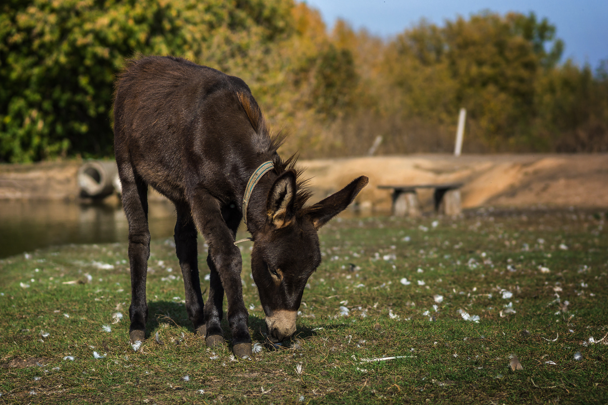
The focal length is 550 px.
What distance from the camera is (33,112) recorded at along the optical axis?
23.4 m

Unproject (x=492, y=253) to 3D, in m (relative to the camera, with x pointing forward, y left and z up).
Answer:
(9.09, -3.13, -0.86)

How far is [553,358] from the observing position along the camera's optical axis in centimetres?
420

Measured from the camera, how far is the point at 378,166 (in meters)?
22.7

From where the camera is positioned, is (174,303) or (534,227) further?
(534,227)

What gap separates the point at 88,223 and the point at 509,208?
11978 millimetres

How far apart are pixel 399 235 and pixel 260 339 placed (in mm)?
7275

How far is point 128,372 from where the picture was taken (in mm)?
4102

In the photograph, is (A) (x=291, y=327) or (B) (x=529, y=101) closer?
(A) (x=291, y=327)

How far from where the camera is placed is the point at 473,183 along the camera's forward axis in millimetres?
19844

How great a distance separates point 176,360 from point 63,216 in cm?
1347

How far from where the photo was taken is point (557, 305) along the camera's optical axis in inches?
233

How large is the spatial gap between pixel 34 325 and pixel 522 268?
20.8 feet

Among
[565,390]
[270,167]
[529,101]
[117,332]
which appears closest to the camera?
[565,390]

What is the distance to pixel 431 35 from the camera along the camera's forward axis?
59125mm

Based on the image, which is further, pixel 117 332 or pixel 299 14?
pixel 299 14

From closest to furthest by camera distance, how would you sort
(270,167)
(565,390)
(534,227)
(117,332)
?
(565,390)
(270,167)
(117,332)
(534,227)

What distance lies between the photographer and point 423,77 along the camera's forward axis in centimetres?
4578

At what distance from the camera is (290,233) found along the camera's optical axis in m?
4.06

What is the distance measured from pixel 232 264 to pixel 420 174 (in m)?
18.0

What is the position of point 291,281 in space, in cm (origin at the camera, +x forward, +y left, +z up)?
(403, 9, -58)

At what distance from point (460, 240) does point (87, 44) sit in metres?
17.1

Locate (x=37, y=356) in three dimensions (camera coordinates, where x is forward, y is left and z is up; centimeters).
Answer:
(455, 222, -129)
